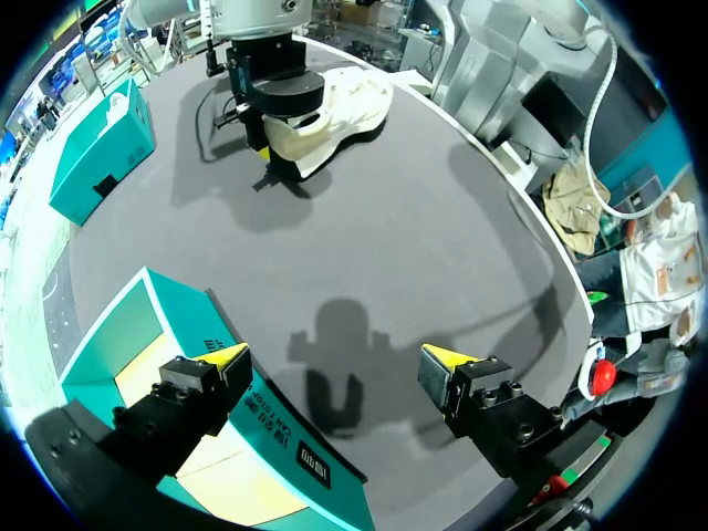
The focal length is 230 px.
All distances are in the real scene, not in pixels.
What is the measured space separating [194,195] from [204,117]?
0.789 feet

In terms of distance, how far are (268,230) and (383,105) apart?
307 mm

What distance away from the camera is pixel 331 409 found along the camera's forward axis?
270 mm

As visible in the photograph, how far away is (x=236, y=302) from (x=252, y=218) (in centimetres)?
12.9

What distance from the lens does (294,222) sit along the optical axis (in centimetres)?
33.9

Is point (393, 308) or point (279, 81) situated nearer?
point (279, 81)

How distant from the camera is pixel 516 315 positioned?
0.331 metres

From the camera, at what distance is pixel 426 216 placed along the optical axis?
1.193 feet

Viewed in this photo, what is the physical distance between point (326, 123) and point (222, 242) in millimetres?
236

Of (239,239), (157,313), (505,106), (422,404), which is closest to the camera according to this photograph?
(157,313)

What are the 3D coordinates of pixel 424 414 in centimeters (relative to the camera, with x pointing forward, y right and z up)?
(27.7, 11.3, -21.7)

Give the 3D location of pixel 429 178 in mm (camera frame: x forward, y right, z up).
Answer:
(388, 151, 157)

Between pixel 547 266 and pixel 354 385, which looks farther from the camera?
pixel 547 266

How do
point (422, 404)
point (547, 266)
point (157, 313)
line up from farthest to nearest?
point (547, 266), point (422, 404), point (157, 313)

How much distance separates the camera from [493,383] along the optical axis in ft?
0.211

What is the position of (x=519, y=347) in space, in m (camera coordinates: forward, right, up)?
(0.315, 0.308, -0.148)

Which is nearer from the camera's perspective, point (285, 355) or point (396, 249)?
point (285, 355)

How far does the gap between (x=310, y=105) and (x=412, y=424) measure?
412 millimetres

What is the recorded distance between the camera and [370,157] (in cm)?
38.8

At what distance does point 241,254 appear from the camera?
1.040 ft

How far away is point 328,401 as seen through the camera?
0.898 feet

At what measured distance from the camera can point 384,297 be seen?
1.051 ft

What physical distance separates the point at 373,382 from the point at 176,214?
417 millimetres
